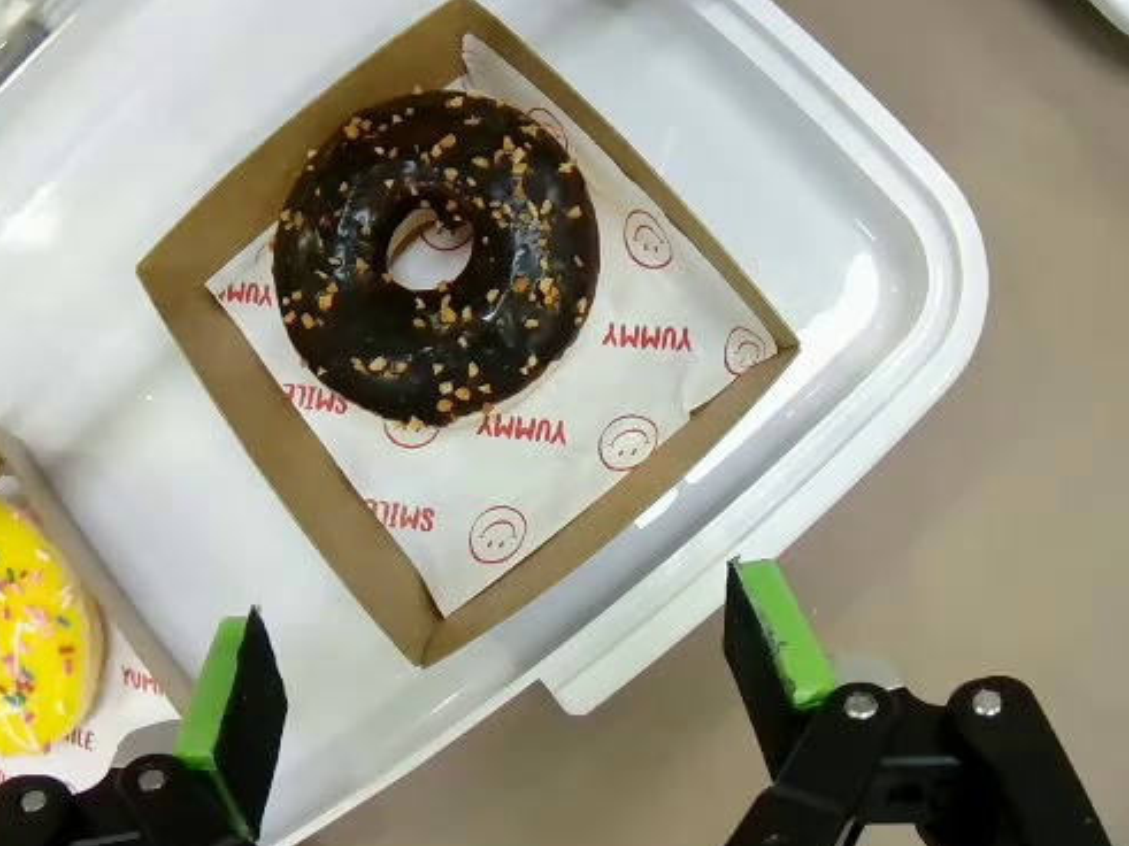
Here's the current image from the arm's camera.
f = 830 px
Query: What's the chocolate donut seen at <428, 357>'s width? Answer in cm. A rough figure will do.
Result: To fit around the chocolate donut seen at <428, 357>, the fingers should spread 9 cm.
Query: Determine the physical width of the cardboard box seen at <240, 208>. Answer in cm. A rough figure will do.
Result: Edge to edge, the cardboard box seen at <240, 208> spans 14 cm.
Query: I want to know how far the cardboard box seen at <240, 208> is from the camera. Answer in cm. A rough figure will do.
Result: The camera sees the cardboard box seen at <240, 208> at a depth of 25 cm.
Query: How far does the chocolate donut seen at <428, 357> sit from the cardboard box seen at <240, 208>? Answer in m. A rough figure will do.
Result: The vector from the cardboard box seen at <240, 208> to the chocolate donut seen at <428, 357> has a length of 0.08 m.
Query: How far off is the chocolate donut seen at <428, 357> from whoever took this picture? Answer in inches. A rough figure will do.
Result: The depth of the chocolate donut seen at <428, 357> is 8 in.
